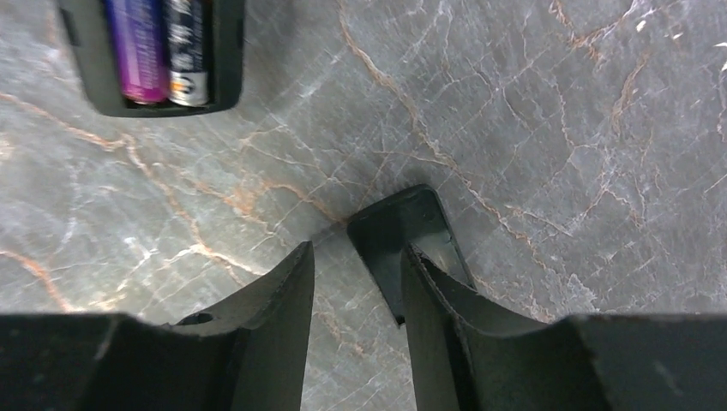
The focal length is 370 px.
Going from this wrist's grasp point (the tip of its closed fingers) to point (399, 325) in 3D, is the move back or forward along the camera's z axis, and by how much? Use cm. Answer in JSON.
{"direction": "forward", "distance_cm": 2.1}

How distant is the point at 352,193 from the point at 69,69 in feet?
0.350

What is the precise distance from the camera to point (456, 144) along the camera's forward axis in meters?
0.145

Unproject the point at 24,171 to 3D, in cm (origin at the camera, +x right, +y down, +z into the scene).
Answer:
(-12.3, -1.3, 13.4)

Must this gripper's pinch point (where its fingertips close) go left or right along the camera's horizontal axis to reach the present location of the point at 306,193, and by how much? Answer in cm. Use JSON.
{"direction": "left", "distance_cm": 2.0}

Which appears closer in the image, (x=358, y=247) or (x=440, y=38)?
(x=440, y=38)

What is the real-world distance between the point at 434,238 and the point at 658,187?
10.1cm

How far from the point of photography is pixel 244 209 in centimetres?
14.6

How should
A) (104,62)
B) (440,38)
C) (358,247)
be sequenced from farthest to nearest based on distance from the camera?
(358,247) > (440,38) > (104,62)

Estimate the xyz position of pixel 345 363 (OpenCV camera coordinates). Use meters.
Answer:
(-0.008, 0.075, 0.176)

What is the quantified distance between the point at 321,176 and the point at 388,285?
0.056 m

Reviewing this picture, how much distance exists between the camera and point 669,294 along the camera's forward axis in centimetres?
18.0

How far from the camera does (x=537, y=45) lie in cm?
13.5

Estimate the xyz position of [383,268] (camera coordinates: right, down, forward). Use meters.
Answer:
(0.009, 0.026, 0.157)

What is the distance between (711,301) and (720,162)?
0.244 ft

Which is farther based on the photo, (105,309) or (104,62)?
(105,309)

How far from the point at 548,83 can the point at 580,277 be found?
3.61 inches

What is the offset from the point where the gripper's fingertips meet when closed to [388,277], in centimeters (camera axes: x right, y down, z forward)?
(1.3, 1.4, 1.0)

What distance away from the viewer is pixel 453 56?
13.4cm

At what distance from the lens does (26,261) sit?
145mm

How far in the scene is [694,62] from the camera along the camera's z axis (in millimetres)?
143

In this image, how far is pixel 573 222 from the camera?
16.1 cm

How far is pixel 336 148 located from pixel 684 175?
0.493ft

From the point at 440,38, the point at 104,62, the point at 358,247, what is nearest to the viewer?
the point at 104,62

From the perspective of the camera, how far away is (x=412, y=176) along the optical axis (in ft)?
0.486

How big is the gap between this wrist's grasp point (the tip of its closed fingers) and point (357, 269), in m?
0.014
